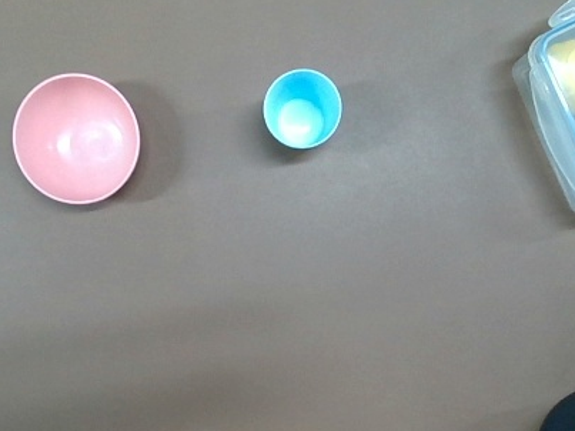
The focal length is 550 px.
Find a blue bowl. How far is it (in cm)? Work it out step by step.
Position in the image: (303, 104)
Edges: (303, 69), (303, 147)
Size in pixels = 147 - 69 = 78 px
True size: about 8.2 cm
Depth = focal length * true size / size in pixels = 550 * 8.2 / 78 = 57.8 cm
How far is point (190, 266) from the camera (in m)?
0.64
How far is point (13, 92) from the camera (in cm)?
62.1
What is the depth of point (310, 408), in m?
0.66
